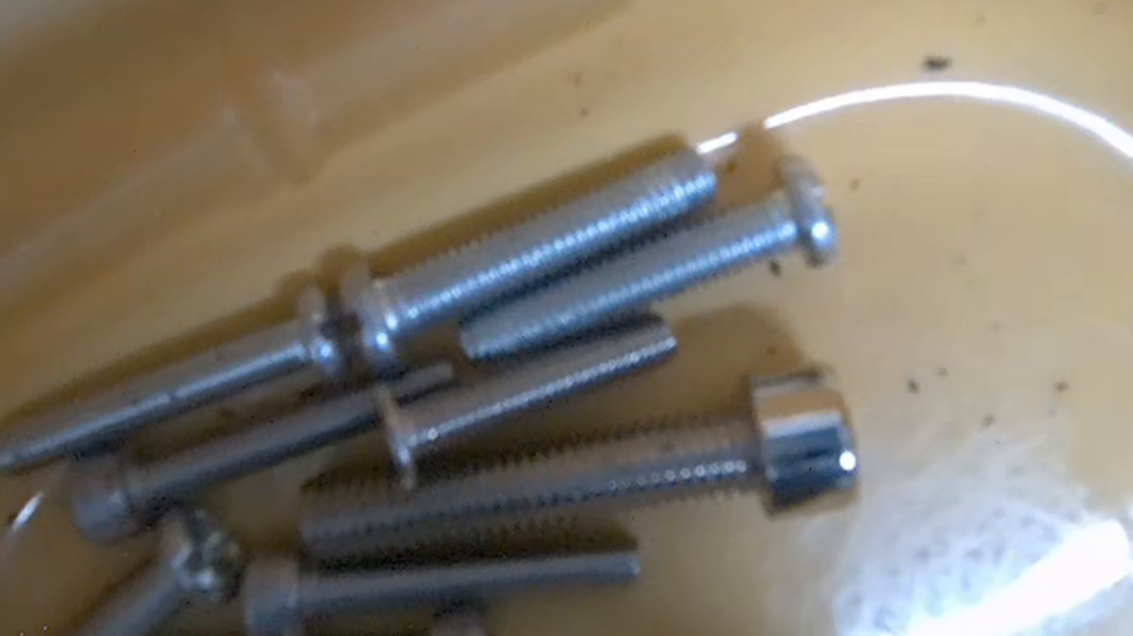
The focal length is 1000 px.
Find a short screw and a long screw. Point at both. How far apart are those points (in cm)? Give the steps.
Short screw: at (194, 571), depth ≈ 8.9 cm
Long screw: at (424, 422), depth ≈ 8.7 cm
Gap in the image plane ≈ 2.4 cm
Depth gap = 8.9 - 8.7 = 0.2 cm
Total distance = √(gap in the image plane² + depth gap²) = √(2.4² + 0.2²) = 2.4 cm
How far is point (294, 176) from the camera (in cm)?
8.8
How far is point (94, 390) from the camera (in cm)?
8.9
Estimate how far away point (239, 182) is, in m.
0.088
